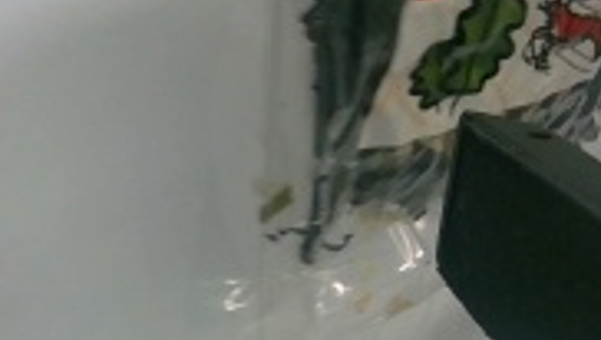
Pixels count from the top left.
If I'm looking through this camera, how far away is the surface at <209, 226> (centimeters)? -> Somewhere near 23.7 cm.
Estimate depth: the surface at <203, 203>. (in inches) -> Maybe 9.5 in.
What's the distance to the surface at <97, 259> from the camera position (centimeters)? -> 21.5 cm, roughly.
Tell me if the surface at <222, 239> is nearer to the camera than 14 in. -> yes
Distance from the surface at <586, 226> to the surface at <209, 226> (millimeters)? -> The distance is about 163 mm.
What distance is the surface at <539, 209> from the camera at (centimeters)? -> Roughly 9.3 cm from the viewpoint.
